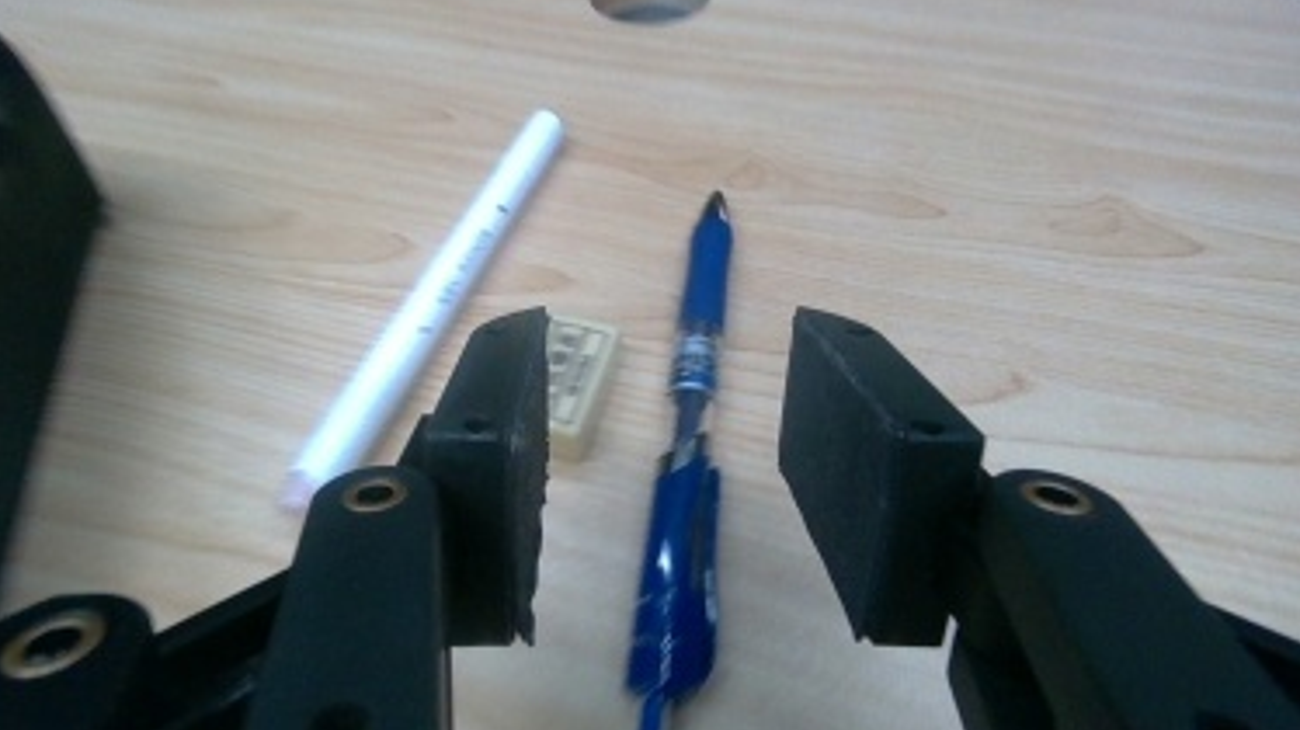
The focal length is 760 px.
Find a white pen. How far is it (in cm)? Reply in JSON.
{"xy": [366, 404], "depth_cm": 17.4}
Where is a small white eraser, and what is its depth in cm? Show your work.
Pixel: (582, 338)
Edges: (569, 456), (585, 321)
Size in pixels = √((585 - 569)² + (456 - 321)²) = 136 px
True size ≈ 3.3 cm
Depth = focal length × true size / size in pixels = 760 × 3.3 / 136 = 18.4 cm
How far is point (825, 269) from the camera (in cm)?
20.7
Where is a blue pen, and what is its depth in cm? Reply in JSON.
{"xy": [672, 644], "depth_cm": 13.7}
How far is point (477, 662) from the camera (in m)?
0.15
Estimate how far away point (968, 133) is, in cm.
24.2
